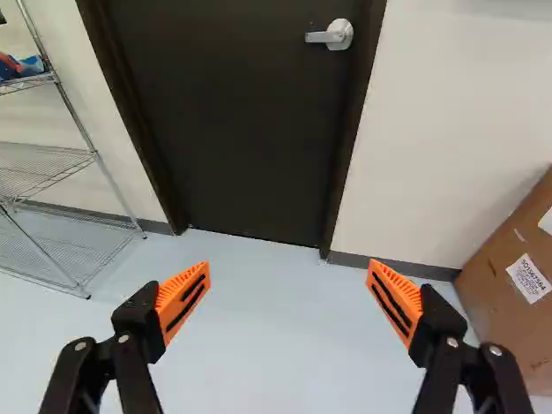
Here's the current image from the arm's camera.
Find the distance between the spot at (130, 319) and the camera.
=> about 0.109 meters
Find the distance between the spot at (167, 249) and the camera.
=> about 1.275 meters
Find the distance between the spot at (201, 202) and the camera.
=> about 1.263 meters
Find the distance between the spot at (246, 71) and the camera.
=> about 0.814 meters
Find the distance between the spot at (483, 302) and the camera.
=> about 0.820 meters
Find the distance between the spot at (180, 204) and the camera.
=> about 1.323 meters
